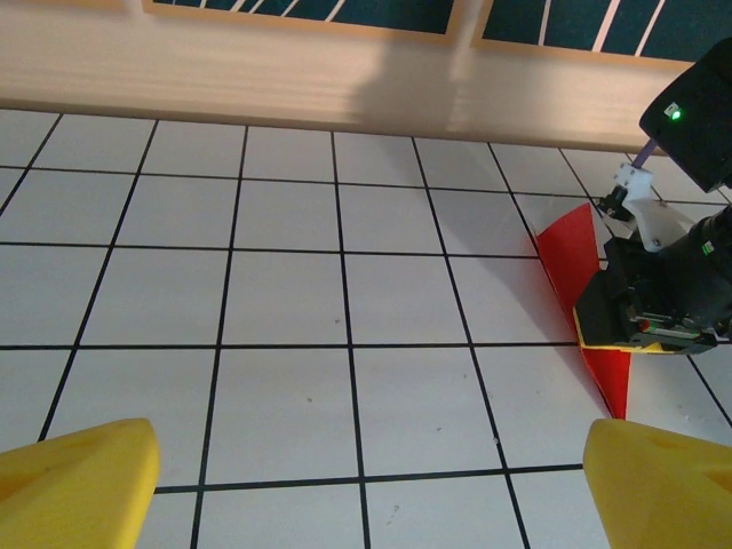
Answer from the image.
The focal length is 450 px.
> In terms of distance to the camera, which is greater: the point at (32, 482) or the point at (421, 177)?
point at (421, 177)
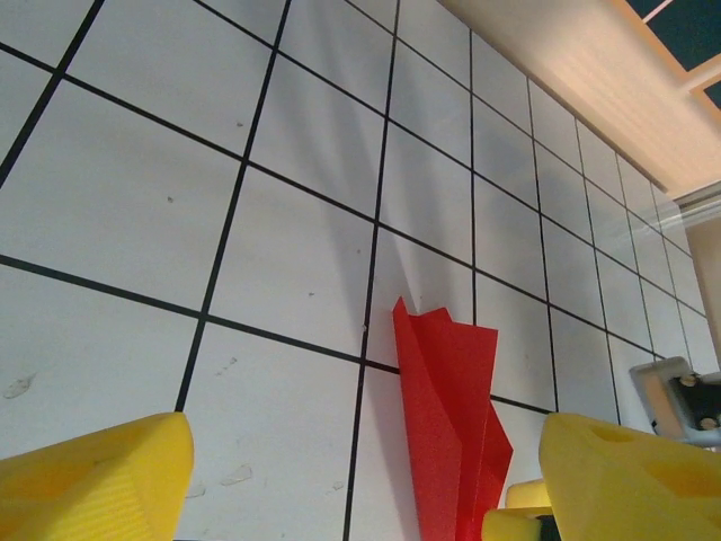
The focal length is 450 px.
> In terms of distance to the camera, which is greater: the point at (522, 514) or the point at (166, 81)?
point at (166, 81)
